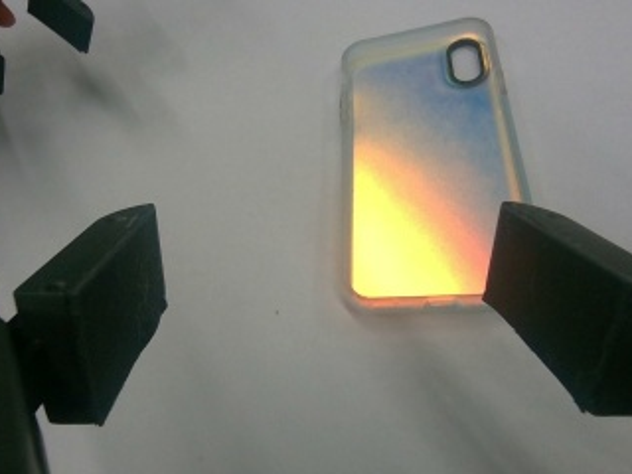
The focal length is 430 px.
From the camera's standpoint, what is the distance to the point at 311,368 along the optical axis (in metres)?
0.16

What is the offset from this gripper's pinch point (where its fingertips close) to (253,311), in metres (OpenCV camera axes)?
(-0.030, 0.025, 0.068)

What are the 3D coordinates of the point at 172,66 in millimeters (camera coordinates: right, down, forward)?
(-93, -111, 274)

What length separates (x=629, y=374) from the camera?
0.07 metres

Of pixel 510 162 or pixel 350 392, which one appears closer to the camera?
pixel 350 392

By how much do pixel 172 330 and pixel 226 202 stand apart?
0.218ft

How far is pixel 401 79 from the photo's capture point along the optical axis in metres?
0.22

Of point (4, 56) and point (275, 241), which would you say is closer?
point (275, 241)

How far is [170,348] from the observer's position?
18.2 centimetres

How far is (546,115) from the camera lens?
0.19m

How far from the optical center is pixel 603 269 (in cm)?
7.3

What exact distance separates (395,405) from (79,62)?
0.31 meters

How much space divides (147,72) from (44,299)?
25.6 cm

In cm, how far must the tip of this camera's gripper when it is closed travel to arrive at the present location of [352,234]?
7.5

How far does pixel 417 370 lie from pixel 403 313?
0.02 meters

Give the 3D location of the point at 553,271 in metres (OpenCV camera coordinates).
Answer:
(0.045, 0.007, 0.084)

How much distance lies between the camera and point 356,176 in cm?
20.0

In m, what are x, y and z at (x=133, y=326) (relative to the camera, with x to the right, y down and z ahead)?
(-0.035, 0.017, 0.082)

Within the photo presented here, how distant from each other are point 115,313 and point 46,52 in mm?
342

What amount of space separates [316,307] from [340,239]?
3.1 cm

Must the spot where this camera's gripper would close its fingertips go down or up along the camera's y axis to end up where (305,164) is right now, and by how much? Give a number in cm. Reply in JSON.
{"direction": "up", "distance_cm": 4.2}

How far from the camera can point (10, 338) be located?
6.3 centimetres

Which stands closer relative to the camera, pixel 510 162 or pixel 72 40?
pixel 510 162

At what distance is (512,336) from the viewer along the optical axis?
0.15m

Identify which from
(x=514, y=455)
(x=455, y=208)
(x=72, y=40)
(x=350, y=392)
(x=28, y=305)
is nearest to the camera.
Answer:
(x=28, y=305)

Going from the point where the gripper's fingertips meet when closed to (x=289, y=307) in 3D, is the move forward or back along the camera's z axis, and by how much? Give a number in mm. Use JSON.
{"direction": "forward", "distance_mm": 65}

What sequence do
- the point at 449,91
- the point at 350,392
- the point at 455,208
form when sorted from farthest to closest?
the point at 449,91, the point at 455,208, the point at 350,392
